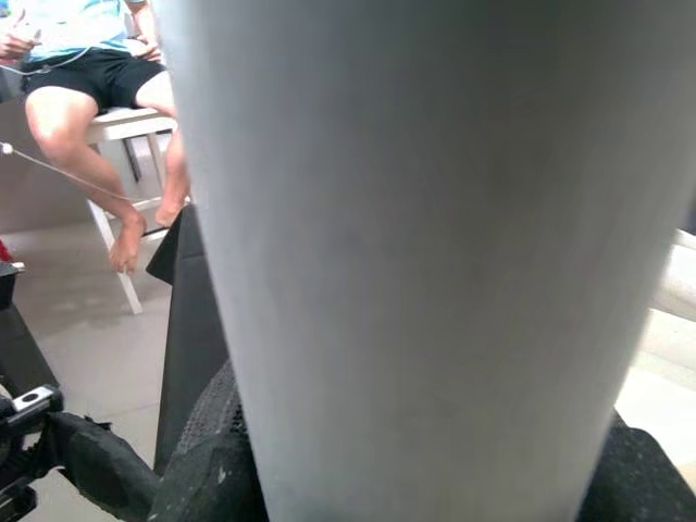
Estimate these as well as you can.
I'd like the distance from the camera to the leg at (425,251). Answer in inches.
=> 1.8 in
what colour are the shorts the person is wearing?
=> The shorts are black.
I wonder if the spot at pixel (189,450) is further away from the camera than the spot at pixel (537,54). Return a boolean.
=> True
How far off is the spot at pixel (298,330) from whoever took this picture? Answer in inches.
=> 2.1 in
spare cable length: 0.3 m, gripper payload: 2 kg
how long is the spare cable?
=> The spare cable is 0.3 m long.
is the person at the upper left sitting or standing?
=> The person is sitting.
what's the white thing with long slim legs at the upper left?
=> a stool
